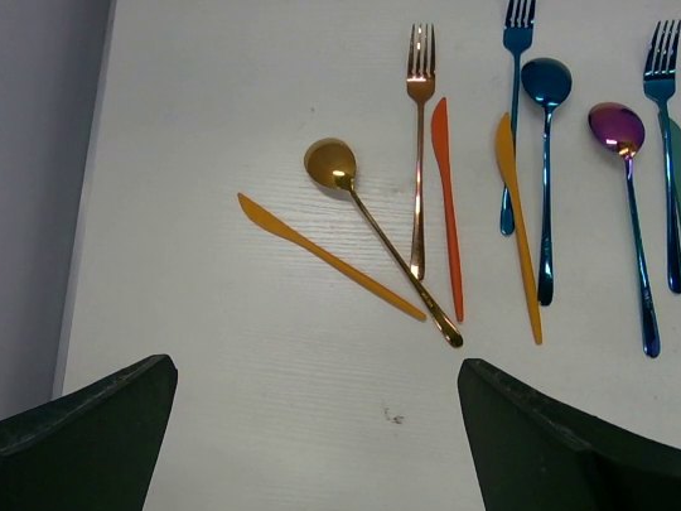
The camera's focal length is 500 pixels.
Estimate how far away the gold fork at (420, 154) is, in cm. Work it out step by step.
True size ~ 21.6 cm
Endpoints: (420, 25), (420, 279)
Apparent size = 279 - 25 = 254 px
Depth = focal length * true size / apparent size = 500 * 21.6 / 254 = 42.5 cm
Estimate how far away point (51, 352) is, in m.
0.445
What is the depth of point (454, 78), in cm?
41.0
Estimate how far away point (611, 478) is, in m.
0.069
